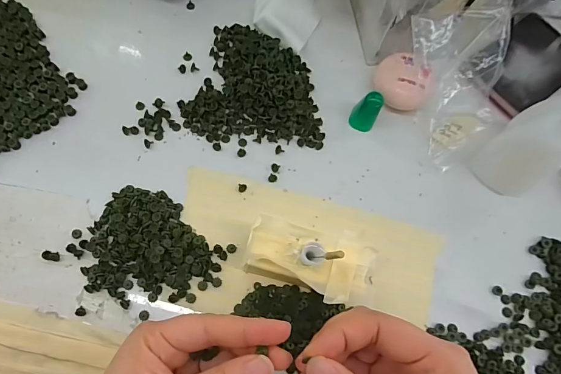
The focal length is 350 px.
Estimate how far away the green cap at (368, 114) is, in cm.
27.9
